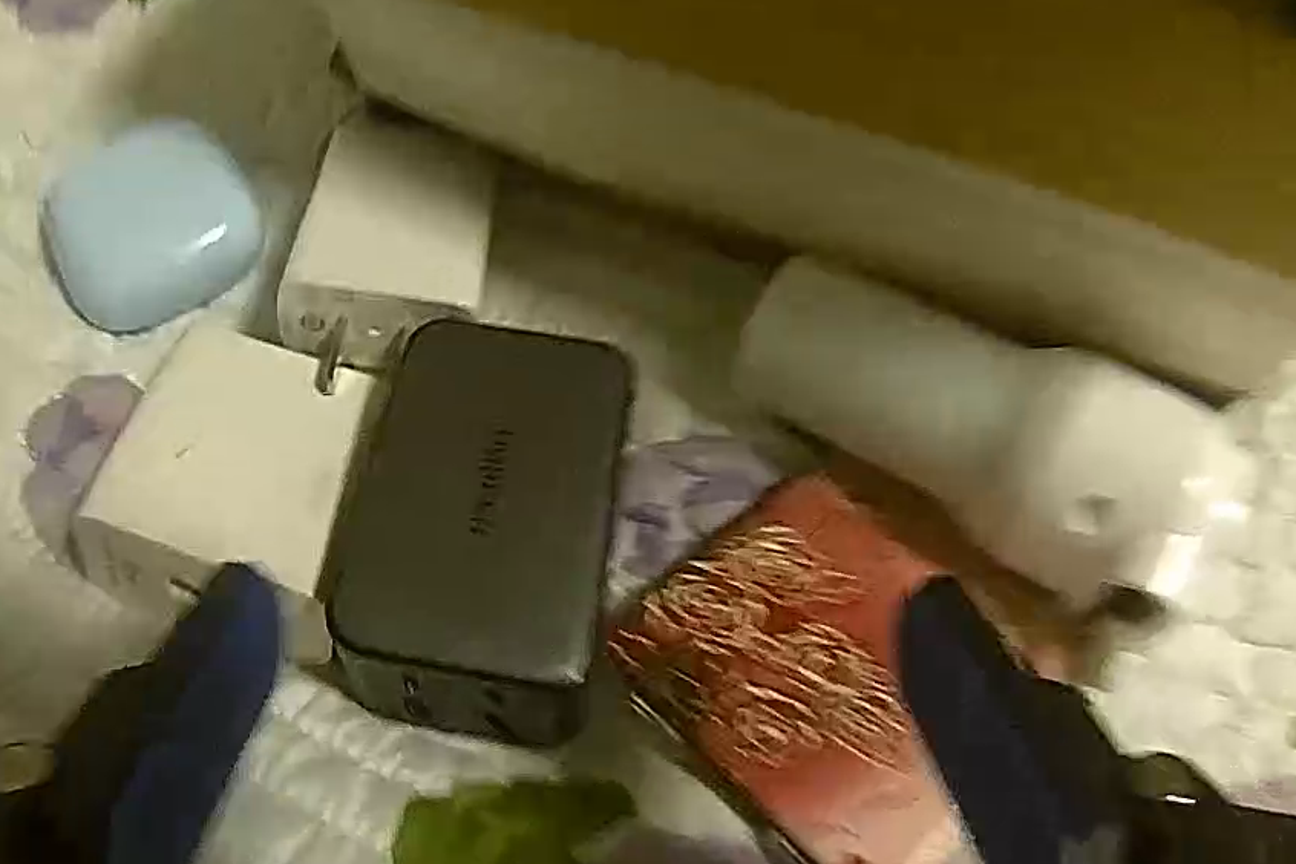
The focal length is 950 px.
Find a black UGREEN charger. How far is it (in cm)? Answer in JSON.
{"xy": [460, 593], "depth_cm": 13.9}
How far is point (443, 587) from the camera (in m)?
0.140
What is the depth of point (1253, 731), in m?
0.137
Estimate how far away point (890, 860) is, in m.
0.129
